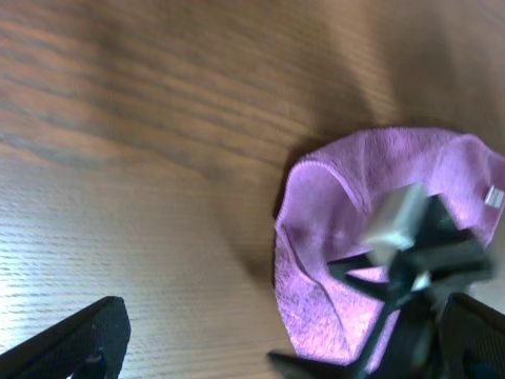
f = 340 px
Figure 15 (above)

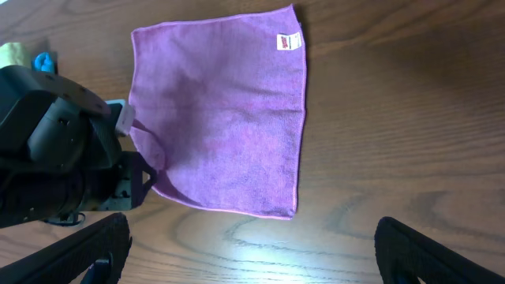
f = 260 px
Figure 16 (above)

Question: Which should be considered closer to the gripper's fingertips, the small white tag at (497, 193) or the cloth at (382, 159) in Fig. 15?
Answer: cloth

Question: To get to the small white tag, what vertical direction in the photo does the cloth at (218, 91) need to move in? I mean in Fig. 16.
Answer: up

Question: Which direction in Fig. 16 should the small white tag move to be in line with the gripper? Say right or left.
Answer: left

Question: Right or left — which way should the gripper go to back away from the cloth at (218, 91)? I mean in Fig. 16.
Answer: right

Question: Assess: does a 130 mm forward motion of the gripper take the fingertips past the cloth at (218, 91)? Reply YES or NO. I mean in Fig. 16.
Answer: NO.

